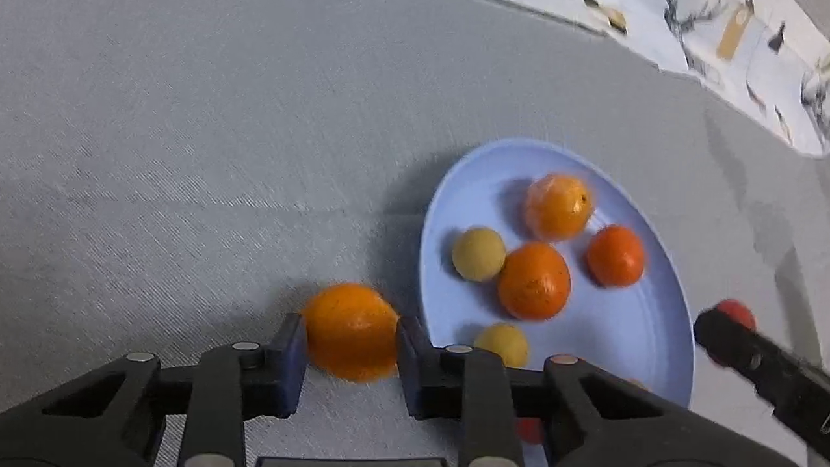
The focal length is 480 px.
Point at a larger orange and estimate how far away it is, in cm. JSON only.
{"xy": [535, 279], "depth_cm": 21.6}
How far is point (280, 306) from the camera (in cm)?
20.3
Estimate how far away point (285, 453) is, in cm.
17.1
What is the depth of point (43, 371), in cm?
15.0
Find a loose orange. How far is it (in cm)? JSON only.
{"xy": [350, 339], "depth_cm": 14.5}
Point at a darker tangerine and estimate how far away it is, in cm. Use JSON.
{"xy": [616, 255], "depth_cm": 25.3}
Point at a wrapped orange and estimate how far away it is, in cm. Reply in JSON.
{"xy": [559, 206], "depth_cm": 24.5}
